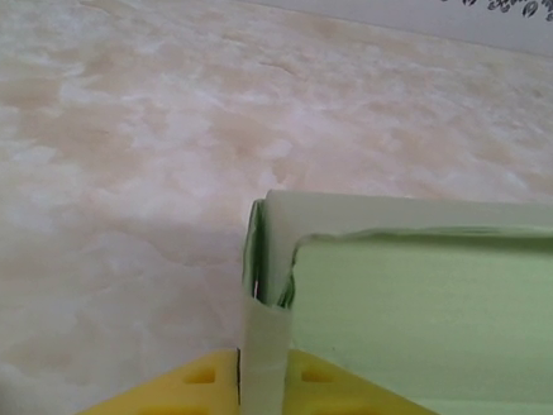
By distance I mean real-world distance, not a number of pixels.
What's the spatial distance between point 217,149 and point 475,381? No need to be exact. Answer: 206 millimeters
What's the spatial distance between point 258,65 and point 538,367? No need to be exact. Answer: 305 millimeters
What's the spatial distance between point 324,289 and point 199,209? No need to be exact. Answer: 161 millimeters
Estimate depth: point 538,367. No need to be exact. Answer: 113 millimeters
From the camera's point of view, is point 199,209 or point 475,381 farther away? Answer: point 199,209
Depth reading at point 324,289? No need to be exact. Answer: 99 millimeters
Find the distance between point 217,149 and the camera. No need to be exact. Answer: 289 millimeters
Point 17,272 — depth? No need to be exact. Answer: 203 millimeters
